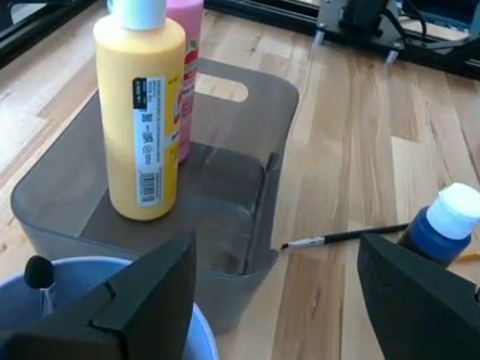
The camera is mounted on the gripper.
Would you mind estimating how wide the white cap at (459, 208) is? It's about 3 cm across.
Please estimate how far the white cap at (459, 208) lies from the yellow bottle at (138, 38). Somewhere around 20 cm.
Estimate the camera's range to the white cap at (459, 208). Roughly 23 cm.
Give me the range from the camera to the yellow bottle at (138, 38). That's 21 cm.
